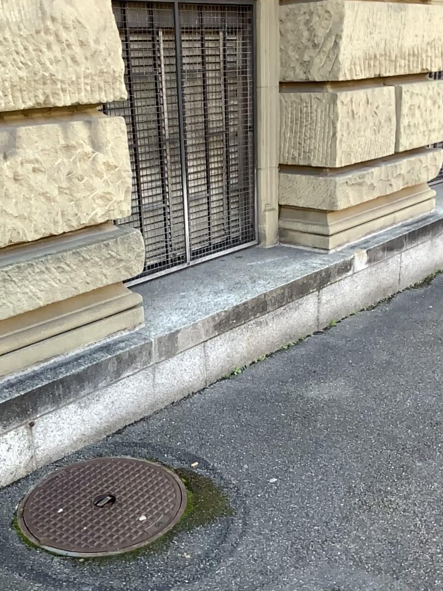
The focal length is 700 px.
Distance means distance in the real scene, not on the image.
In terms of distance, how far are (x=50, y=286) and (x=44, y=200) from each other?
354mm

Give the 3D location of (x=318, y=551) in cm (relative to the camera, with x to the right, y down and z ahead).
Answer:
(34, 89, 241)

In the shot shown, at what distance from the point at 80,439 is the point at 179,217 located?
174 centimetres

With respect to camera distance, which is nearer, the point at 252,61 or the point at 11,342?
the point at 11,342

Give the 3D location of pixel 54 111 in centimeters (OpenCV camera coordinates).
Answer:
(-67, -74, 282)

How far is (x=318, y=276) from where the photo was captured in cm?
433

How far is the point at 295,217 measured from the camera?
4.67m

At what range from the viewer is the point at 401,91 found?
498cm

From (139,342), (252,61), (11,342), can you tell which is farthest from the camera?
(252,61)

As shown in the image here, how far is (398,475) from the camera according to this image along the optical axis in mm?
2873

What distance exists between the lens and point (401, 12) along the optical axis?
4.76m

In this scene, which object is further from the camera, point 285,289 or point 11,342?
point 285,289

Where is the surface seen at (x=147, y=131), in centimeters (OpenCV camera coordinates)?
(-43, -93, 401)

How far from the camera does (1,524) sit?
254 cm

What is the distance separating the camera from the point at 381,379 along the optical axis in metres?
3.75

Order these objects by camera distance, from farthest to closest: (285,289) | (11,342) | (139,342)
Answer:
(285,289)
(139,342)
(11,342)

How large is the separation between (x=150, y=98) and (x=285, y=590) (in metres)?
2.79

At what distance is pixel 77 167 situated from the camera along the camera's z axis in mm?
2969

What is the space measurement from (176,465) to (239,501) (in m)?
0.37

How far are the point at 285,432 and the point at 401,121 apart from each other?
2.81 m

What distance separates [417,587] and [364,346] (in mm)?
2059

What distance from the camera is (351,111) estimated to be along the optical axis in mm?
4578
